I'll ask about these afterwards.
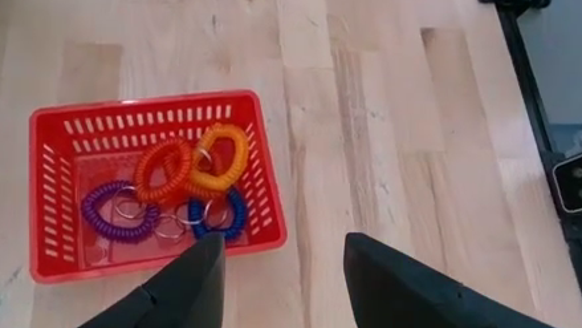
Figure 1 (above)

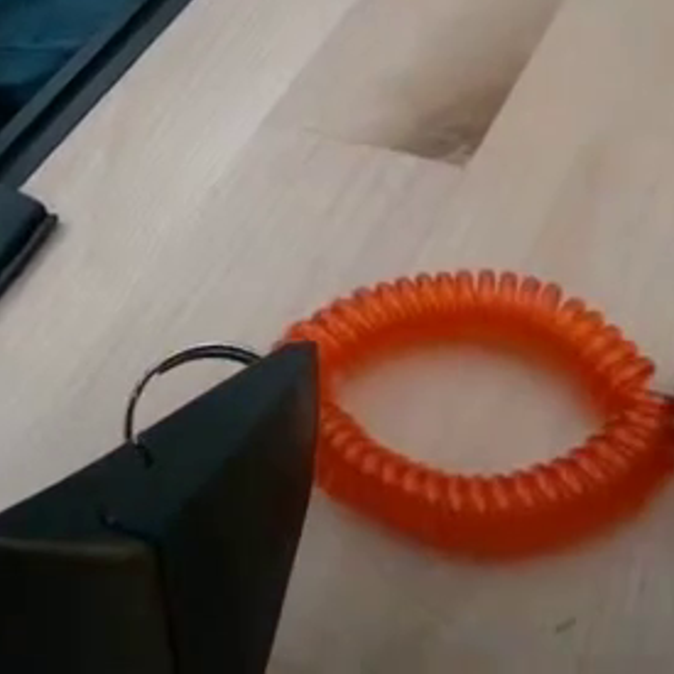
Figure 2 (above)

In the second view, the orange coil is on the right.
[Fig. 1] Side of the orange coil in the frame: left.
